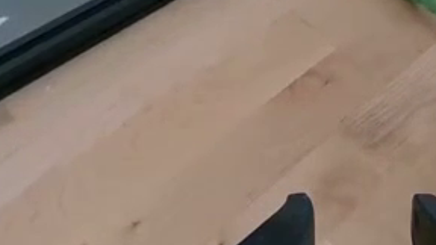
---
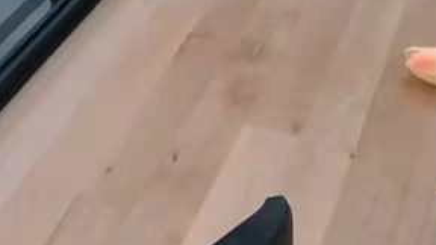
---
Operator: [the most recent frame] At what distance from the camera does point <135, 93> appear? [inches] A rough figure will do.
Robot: 18
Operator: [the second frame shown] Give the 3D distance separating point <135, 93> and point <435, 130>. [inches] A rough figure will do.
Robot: 10
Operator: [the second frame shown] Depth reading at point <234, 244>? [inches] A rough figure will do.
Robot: 3
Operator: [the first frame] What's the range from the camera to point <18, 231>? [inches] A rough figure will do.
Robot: 12
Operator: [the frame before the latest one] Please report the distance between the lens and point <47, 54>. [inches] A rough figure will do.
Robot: 14
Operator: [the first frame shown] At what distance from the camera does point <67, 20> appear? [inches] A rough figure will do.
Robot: 14
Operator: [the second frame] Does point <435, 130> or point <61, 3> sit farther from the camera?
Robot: point <61, 3>
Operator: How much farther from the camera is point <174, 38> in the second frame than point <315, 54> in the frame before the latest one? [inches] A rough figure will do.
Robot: 5
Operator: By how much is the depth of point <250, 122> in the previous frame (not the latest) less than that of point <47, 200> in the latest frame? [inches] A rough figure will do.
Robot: 3
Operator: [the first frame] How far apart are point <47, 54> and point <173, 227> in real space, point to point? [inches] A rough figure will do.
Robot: 6
